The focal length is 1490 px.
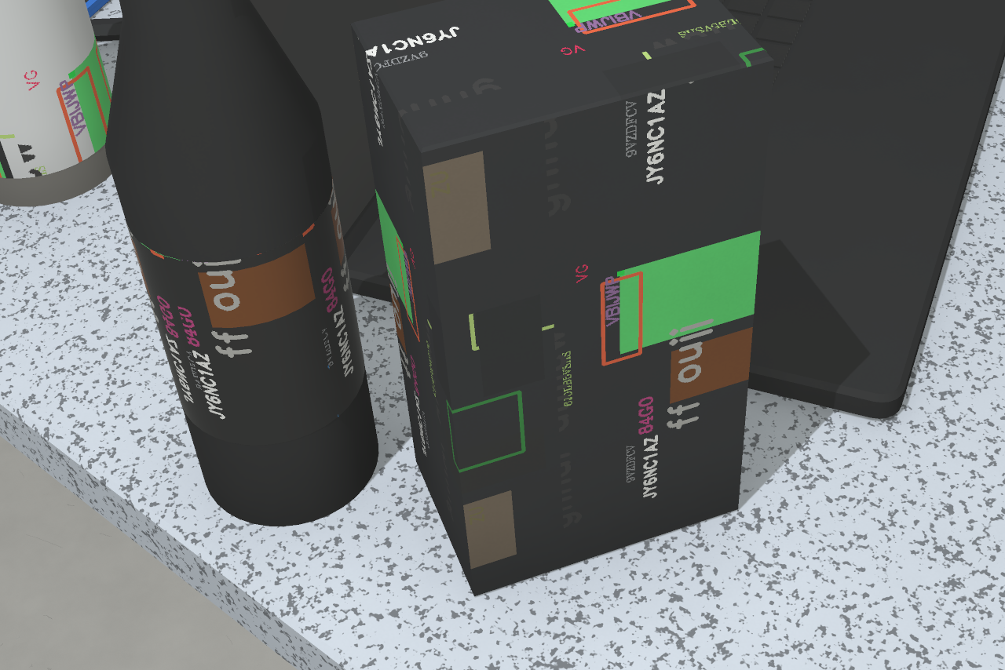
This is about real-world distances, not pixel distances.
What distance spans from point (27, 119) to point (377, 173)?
23.9cm

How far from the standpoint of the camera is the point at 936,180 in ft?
1.89

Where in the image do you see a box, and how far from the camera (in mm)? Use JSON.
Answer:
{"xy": [569, 263], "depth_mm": 382}

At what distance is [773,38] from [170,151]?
0.35 meters

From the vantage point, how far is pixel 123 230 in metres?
0.60

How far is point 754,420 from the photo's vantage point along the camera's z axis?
50.8cm

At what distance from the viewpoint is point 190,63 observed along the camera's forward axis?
0.38 m

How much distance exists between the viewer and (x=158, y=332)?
0.56 m

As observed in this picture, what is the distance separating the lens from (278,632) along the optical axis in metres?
0.47

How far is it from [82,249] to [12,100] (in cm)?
6.4

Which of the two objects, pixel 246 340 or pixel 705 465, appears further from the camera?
pixel 705 465

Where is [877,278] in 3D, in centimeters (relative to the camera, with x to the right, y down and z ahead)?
(13.6, -2.0, 53.9)

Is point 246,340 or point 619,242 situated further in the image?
point 246,340

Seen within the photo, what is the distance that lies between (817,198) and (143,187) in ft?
0.92

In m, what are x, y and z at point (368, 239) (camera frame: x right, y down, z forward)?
(-0.051, -0.037, 0.571)

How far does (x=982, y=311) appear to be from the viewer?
540 mm

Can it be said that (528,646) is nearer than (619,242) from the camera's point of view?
No

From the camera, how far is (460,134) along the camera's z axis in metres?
0.35
